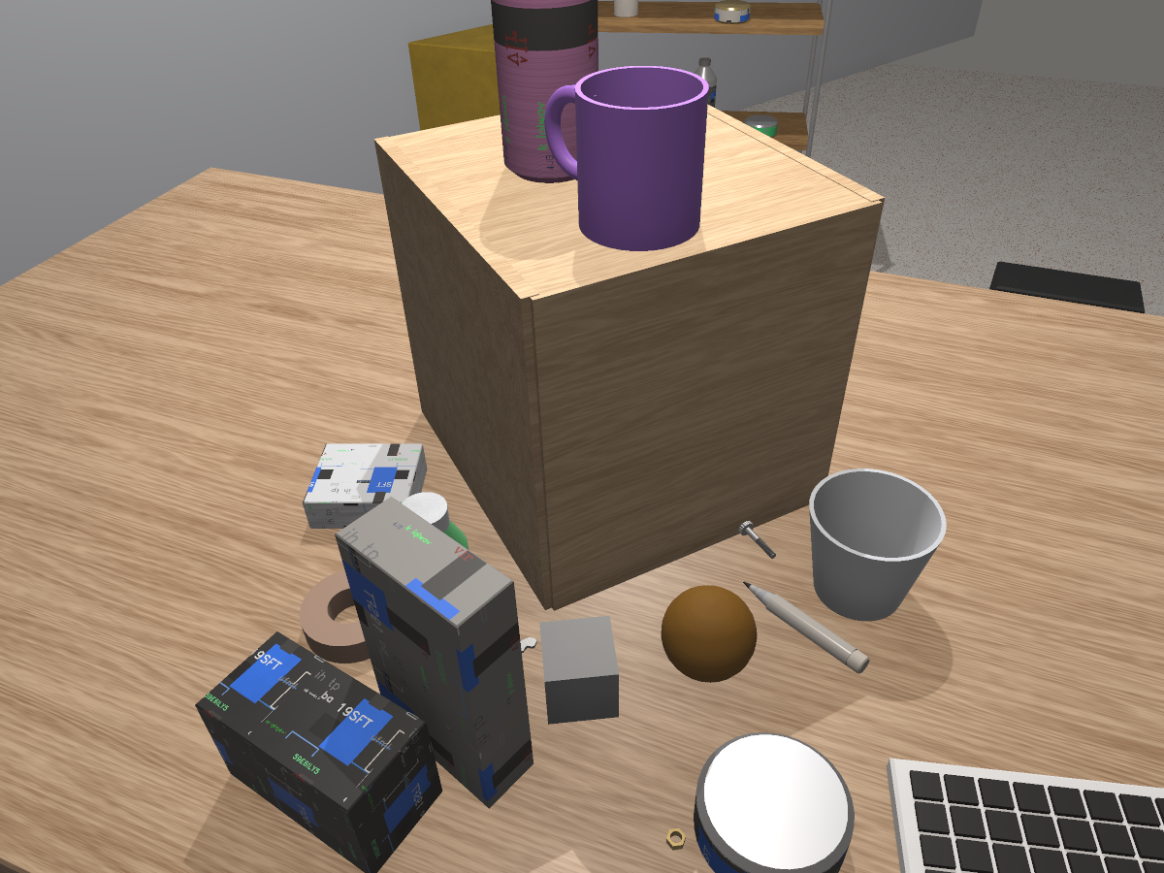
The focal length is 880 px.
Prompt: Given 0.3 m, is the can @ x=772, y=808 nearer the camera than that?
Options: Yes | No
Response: No

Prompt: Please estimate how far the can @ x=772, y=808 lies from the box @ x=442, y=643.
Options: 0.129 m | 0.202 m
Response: 0.202 m

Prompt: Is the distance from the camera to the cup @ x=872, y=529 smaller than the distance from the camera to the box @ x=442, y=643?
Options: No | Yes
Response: No

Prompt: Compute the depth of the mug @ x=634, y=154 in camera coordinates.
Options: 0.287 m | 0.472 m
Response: 0.472 m

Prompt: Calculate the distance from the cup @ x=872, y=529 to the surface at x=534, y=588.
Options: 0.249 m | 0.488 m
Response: 0.249 m

